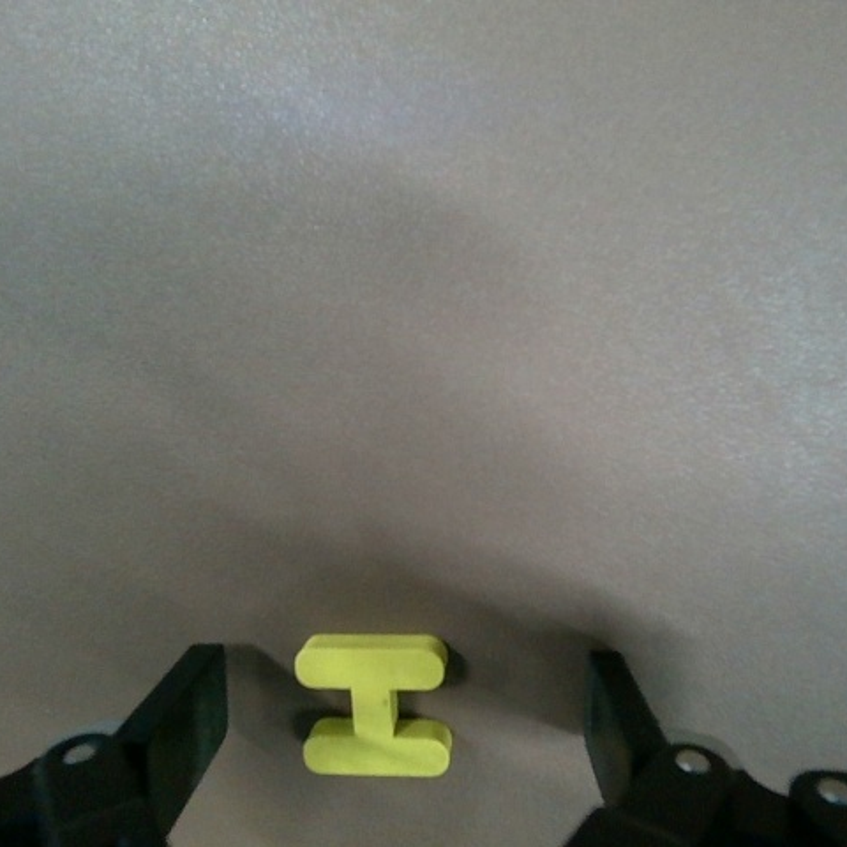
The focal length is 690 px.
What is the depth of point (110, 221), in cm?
13.7
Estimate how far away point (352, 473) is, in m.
0.141
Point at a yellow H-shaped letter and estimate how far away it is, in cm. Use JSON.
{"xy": [369, 742], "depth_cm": 14.2}
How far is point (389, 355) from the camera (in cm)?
13.7
